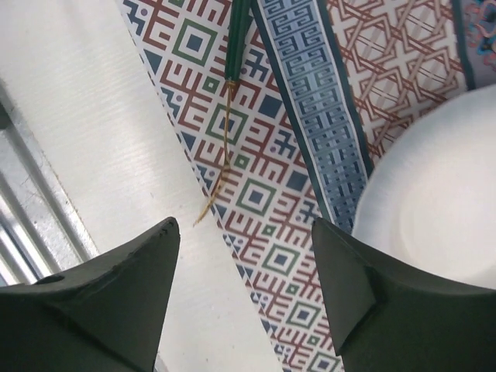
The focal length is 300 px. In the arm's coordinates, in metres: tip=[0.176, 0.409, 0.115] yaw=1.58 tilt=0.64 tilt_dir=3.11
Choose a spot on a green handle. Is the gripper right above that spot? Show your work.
Green handle: at (236, 46)
Going straight down, the gripper lands at: (243, 181)
Gap right in the image ~ -0.004 m
Gap up in the image ~ 0.098 m
Image right, in the arm's axes = (cos(yaw), sin(yaw)) = (cos(1.58), sin(1.58)) = (-0.009, 1.000)
Image up, in the arm's axes = (-sin(yaw), cos(yaw)) = (-1.000, -0.009)
Move = gap right * image right + gap up * image up = -0.004 * (-0.009, 1.000) + 0.098 * (-1.000, -0.009) = (-0.098, -0.005) m
Goal = tip + move = (0.176, 0.409) + (-0.098, -0.005) = (0.078, 0.404) m
Distance to move = sqrt((-0.098)**2 + (-0.005)**2) = 0.098 m
Lined up (within 0.02 m)? 0.098 >= 0.02, so no
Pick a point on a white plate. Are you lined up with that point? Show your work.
White plate: at (426, 212)
Going straight down, the gripper lands at: (243, 181)
Gap right in the image ~ 0.150 m
Gap up in the image ~ -0.025 m
Image right, in the arm's axes = (cos(yaw), sin(yaw)) = (cos(1.58), sin(1.58)) = (-0.009, 1.000)
Image up, in the arm's axes = (-sin(yaw), cos(yaw)) = (-1.000, -0.009)
Move = gap right * image right + gap up * image up = 0.150 * (-0.009, 1.000) + (-0.025) * (-1.000, -0.009) = (0.024, 0.150) m
Goal = tip + move = (0.176, 0.409) + (0.024, 0.150) = (0.200, 0.559) m
Distance to move = sqrt(0.024**2 + 0.150**2) = 0.152 m
Lined up (within 0.02 m)? 0.152 >= 0.02, so no
